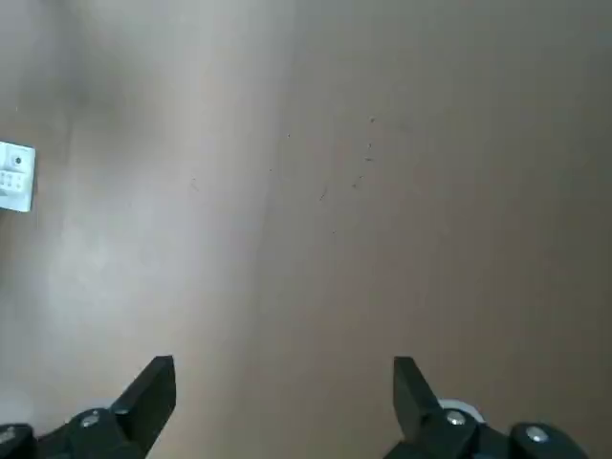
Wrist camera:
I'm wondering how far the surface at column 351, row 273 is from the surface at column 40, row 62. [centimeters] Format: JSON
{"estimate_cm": 55.9}

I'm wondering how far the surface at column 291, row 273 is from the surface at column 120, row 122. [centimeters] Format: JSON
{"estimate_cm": 34.2}

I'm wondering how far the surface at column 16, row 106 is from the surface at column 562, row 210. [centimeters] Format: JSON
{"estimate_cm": 82.5}

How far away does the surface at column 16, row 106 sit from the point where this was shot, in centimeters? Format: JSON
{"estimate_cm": 55.4}

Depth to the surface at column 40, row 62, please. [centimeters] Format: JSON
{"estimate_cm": 54.4}

